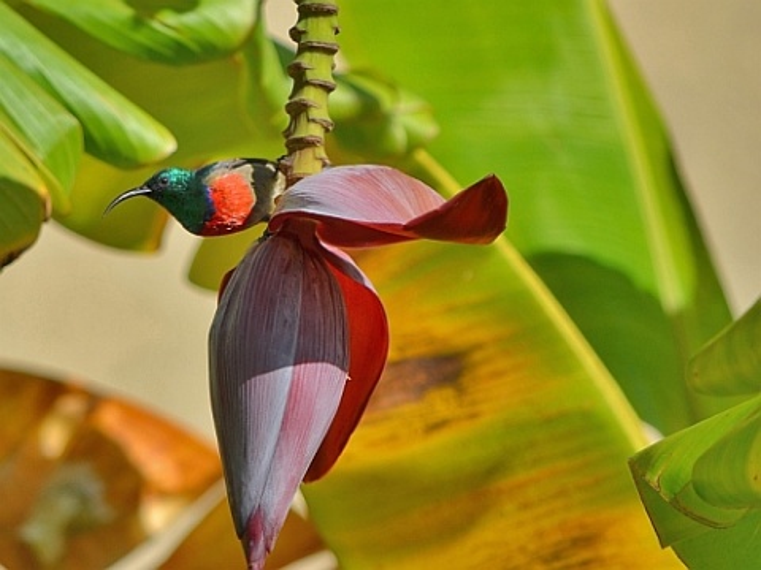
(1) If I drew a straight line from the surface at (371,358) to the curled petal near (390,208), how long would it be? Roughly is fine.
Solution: about 14 cm
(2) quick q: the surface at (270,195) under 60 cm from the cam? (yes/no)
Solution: no
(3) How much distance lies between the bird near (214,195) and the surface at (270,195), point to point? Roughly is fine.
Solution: about 3 cm
